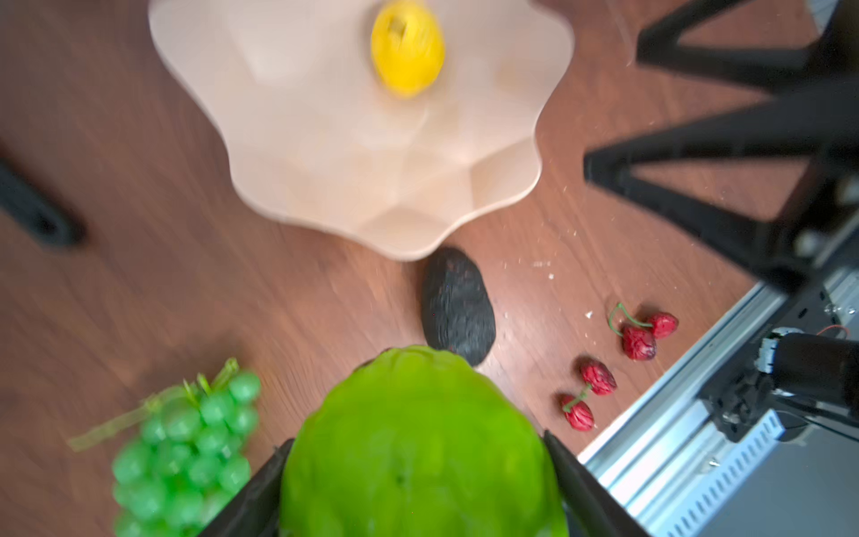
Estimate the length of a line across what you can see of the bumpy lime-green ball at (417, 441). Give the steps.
True span ≈ 6.1 cm
Edges: (295, 441), (542, 441)
Span in the image = 542 − 295 = 247 px
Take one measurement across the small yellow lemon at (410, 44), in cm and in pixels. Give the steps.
True span ≈ 5.1 cm
Edges: (374, 63), (441, 30)
Span in the image = √((441 − 374)² + (63 − 30)²) = 75 px
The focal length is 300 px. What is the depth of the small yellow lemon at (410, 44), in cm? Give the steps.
Depth = focal length × true span ÷ span in the image = 300 × 5.1 ÷ 75 = 20.4 cm
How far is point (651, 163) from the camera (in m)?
0.104
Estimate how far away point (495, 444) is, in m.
0.070
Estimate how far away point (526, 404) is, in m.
0.293
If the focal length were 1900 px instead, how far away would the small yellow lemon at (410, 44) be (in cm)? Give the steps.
Depth = focal length × true span ÷ span in the image = 1900 × 5.1 ÷ 75 = 129.2 cm
